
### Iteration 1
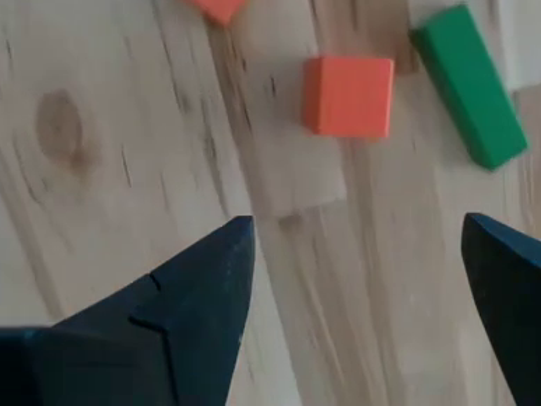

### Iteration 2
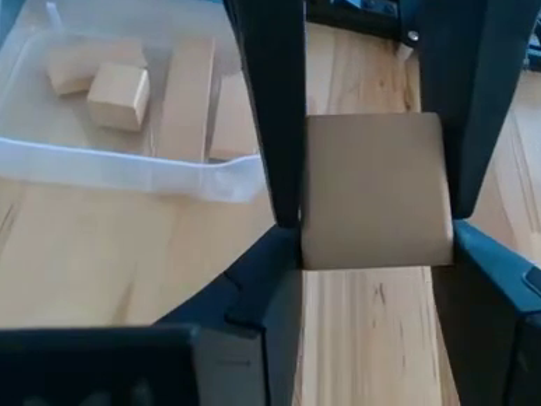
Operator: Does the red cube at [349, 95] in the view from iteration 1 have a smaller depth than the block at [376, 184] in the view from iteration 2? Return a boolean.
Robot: False
